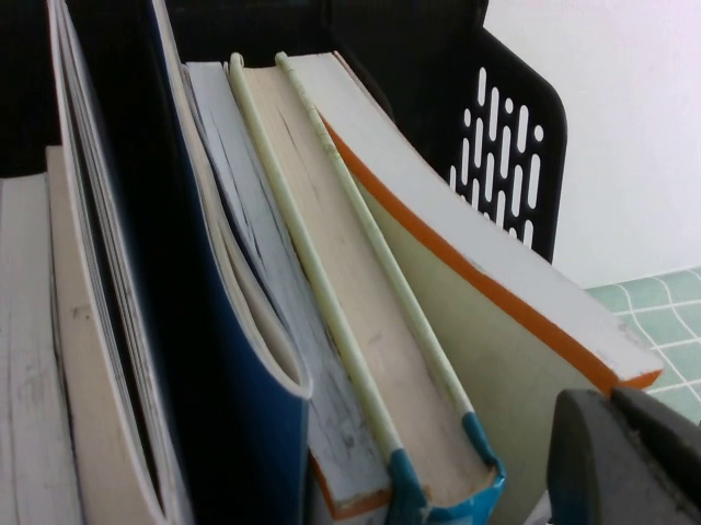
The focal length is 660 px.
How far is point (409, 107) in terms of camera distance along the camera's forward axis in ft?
1.36

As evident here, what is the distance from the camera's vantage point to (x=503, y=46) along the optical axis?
384 millimetres

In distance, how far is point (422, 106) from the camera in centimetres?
41.9

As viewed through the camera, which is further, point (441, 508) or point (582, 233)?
point (582, 233)

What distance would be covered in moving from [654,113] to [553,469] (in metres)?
0.49

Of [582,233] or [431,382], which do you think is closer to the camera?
[431,382]

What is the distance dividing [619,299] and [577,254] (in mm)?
106

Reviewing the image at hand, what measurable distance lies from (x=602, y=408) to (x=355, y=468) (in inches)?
2.63

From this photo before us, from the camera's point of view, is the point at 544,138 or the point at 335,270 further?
the point at 544,138

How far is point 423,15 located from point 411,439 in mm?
276

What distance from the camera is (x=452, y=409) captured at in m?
0.17

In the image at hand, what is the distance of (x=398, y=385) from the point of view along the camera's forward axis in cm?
16.9

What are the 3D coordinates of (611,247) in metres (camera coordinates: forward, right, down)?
(0.658, 0.254, -0.022)

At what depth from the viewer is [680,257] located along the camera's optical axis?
72.1 cm

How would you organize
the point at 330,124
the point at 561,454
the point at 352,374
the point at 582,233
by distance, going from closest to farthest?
the point at 561,454 < the point at 352,374 < the point at 330,124 < the point at 582,233

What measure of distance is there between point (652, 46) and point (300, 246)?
1.302ft

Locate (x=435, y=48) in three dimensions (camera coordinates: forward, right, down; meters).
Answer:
(0.388, 0.048, -0.128)

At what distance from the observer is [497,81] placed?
39.3 cm

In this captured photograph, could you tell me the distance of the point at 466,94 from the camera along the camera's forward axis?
41.7 cm

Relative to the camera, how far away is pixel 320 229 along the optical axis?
209 mm

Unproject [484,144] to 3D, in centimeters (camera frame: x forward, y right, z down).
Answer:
(41.7, 8.2, -7.8)

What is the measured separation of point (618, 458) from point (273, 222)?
5.58 inches

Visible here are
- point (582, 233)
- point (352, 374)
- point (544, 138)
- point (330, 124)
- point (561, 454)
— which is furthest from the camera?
point (582, 233)
